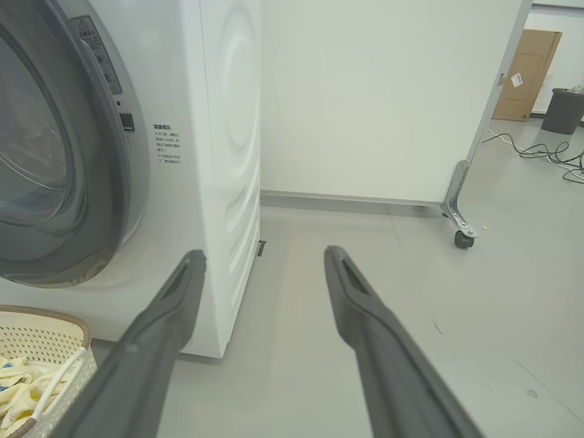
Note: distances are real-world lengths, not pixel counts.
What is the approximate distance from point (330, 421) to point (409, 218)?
2.493 ft

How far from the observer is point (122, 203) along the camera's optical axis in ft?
1.025

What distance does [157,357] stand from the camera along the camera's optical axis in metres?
0.069

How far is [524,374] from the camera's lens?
597 mm

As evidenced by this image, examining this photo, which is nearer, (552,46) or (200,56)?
(200,56)

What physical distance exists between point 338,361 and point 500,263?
60.1 centimetres

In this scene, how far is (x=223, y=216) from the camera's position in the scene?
0.470 m

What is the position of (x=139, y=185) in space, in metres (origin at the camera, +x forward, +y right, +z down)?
(0.367, -0.191, -0.042)

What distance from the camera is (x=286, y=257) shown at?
86.2 cm

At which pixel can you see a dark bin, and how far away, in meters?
(564, 110), 2.267 meters

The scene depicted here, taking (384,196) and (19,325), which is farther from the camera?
(384,196)

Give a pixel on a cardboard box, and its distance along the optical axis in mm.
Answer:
(525, 72), 2327 mm

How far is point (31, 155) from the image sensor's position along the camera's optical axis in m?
0.401

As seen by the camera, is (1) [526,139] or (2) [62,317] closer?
(2) [62,317]

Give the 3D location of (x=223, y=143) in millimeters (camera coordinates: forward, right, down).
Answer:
(427, -97, -108)

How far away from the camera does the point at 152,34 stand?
277mm

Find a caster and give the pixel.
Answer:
(463, 238)

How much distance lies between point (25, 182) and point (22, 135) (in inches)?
3.31

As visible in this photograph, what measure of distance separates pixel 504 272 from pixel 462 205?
1.268 feet

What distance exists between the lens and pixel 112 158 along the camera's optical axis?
0.288m
